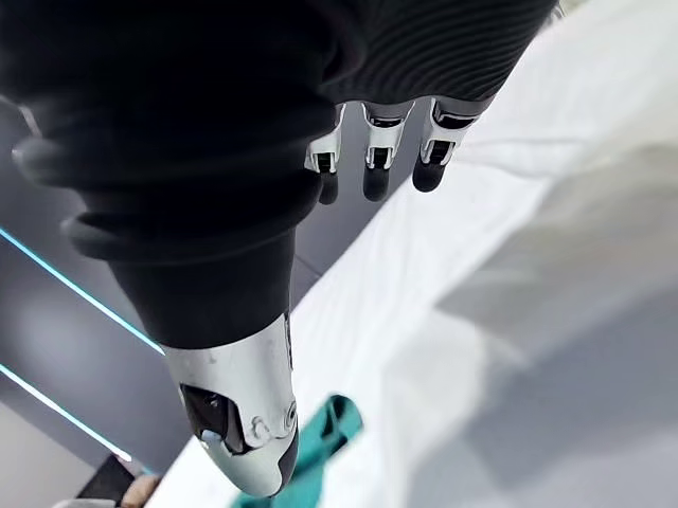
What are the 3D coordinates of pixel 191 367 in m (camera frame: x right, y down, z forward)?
(-0.029, 0.021, 0.065)

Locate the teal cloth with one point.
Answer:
[323, 434]

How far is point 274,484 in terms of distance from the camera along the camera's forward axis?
0.080 meters

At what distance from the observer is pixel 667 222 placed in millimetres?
133

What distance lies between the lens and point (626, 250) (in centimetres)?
14.0

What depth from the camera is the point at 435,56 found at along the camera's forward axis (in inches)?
2.86

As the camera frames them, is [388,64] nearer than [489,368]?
Yes

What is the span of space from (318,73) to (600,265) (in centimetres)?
15.9

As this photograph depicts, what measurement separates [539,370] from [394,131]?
128mm

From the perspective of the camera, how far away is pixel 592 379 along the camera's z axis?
11.6 centimetres

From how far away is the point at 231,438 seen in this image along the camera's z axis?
7.1cm

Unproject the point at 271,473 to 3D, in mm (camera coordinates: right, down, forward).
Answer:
(-15, 51, 79)

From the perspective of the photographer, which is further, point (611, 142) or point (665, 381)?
point (611, 142)

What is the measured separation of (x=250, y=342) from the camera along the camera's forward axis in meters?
0.067

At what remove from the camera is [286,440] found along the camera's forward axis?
80 mm

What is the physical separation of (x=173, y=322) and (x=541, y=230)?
8.63 inches

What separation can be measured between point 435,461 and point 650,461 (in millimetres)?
89

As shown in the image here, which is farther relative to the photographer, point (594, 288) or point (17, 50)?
point (594, 288)
